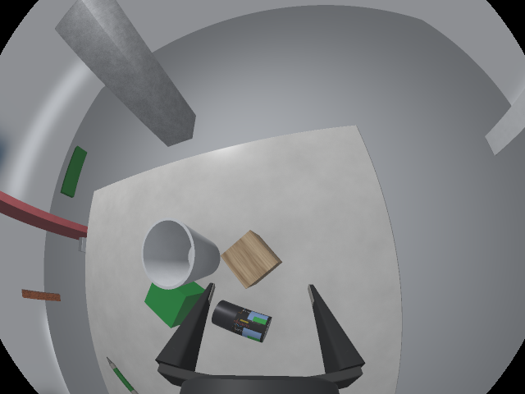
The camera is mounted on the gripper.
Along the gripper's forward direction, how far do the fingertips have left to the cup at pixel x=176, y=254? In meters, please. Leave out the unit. 0.068
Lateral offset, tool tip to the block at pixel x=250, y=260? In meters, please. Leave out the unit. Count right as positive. -0.011
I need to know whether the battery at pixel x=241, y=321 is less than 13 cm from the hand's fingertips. Yes
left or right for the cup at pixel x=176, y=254 left
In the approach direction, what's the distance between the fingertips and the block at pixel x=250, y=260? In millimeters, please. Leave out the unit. 40
